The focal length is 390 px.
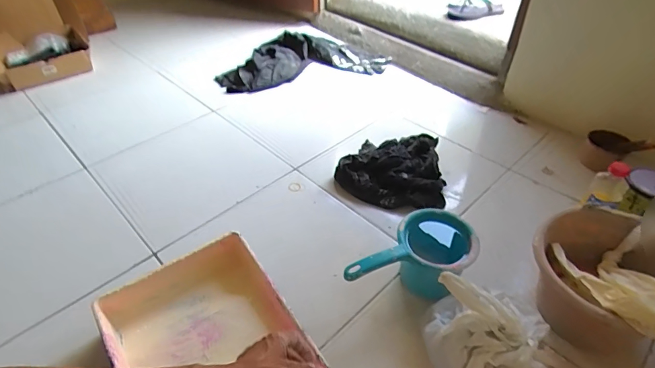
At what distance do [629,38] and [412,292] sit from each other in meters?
0.969

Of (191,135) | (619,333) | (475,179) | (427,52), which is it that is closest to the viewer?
(619,333)

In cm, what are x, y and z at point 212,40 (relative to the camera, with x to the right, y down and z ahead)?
(-57.9, -72.4, 199.1)

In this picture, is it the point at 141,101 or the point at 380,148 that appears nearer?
the point at 380,148

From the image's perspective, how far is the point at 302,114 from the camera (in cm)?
158.1

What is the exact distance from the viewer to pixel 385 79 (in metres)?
1.546

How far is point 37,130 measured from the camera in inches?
43.80

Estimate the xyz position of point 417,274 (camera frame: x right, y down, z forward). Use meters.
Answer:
(0.180, 0.179, 0.782)

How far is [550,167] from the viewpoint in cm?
107.8

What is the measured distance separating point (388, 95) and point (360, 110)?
0.128m

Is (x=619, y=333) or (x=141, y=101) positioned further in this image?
(x=141, y=101)

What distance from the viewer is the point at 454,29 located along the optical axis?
147.9 cm

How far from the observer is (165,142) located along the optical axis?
1.170 metres

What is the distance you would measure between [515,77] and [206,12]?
1.371 meters

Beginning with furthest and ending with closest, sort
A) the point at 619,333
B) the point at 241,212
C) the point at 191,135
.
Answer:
the point at 191,135
the point at 241,212
the point at 619,333

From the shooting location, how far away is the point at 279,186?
3.297 feet

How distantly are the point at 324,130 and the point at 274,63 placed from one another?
15.17 inches

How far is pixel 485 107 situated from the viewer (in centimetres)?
131.7

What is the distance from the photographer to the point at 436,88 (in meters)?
1.447

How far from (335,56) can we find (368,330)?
1.130 meters

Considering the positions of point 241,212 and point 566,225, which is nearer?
point 566,225

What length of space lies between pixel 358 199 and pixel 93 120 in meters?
0.873

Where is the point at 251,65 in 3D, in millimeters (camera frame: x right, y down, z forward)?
(-260, -403, 1342)
